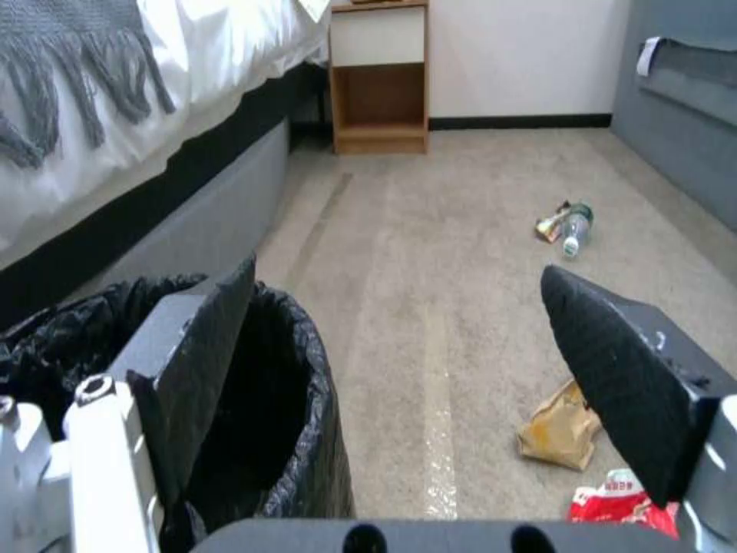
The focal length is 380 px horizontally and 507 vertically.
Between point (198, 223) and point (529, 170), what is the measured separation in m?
1.138

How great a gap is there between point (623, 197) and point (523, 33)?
2.603ft

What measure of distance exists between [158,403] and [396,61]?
1538 millimetres

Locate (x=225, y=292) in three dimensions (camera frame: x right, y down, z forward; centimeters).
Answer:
(-4.3, 0.4, 11.4)

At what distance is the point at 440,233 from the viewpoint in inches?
41.08

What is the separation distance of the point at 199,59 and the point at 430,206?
2.395 ft

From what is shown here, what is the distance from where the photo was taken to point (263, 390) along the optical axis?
0.379 metres

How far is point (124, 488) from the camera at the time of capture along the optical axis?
0.208 feet

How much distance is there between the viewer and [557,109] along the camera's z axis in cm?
172.8

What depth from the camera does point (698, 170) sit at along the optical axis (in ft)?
3.481

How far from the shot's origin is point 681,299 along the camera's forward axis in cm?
77.1

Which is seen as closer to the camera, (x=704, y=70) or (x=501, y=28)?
(x=704, y=70)

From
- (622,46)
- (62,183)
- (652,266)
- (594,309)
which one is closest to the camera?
(594,309)

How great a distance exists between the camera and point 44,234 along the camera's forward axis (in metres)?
0.428

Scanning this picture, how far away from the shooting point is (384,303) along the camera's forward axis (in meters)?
0.823

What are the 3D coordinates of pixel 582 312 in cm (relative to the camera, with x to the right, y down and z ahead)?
(6.4, 0.8, 11.1)

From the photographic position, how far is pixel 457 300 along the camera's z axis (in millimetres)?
817

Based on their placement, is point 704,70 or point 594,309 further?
point 704,70

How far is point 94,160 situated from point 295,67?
970 millimetres

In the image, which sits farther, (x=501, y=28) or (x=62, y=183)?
(x=501, y=28)

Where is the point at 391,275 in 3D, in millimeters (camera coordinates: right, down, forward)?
(58, 1, 905)

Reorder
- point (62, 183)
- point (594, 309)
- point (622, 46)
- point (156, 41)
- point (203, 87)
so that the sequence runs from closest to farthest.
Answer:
point (594, 309) < point (62, 183) < point (156, 41) < point (203, 87) < point (622, 46)

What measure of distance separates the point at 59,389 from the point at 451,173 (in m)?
1.268
